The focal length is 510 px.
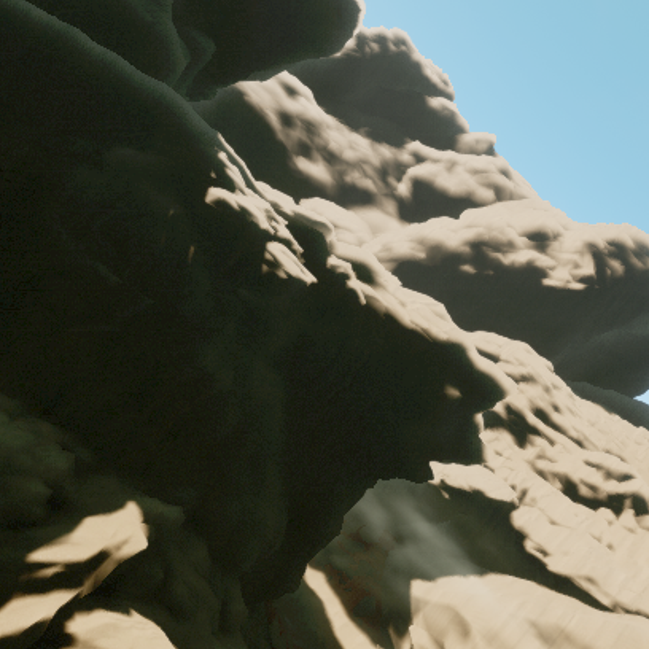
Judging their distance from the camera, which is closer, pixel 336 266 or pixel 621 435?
pixel 336 266

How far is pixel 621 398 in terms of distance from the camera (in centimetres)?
6038

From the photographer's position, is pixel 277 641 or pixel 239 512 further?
pixel 277 641

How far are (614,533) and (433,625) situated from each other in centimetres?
1702

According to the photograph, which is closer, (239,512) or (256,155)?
(239,512)

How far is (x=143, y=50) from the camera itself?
27593 mm

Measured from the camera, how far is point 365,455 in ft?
73.5

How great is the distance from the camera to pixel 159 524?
40.1 feet

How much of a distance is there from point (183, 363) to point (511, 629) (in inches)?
905

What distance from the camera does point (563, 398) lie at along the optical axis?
156 feet

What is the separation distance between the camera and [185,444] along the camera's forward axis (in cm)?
1560

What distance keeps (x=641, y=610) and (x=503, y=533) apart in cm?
1047

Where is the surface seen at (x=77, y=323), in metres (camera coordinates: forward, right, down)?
(14.89, -6.76, 0.11)

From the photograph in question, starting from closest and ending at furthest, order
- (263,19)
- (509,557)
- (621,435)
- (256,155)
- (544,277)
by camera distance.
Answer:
(509,557)
(263,19)
(621,435)
(544,277)
(256,155)

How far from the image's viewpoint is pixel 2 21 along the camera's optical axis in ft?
48.5

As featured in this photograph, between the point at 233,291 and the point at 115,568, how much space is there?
939 cm

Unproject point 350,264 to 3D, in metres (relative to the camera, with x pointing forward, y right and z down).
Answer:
(21.67, 1.20, -2.33)

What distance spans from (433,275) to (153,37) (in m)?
48.5

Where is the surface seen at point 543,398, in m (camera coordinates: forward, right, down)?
(45.77, 20.71, 7.08)

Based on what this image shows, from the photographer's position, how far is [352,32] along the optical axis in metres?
48.5

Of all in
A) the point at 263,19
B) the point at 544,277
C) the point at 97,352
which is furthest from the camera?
the point at 544,277

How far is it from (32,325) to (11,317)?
596mm

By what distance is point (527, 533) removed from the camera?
109 feet
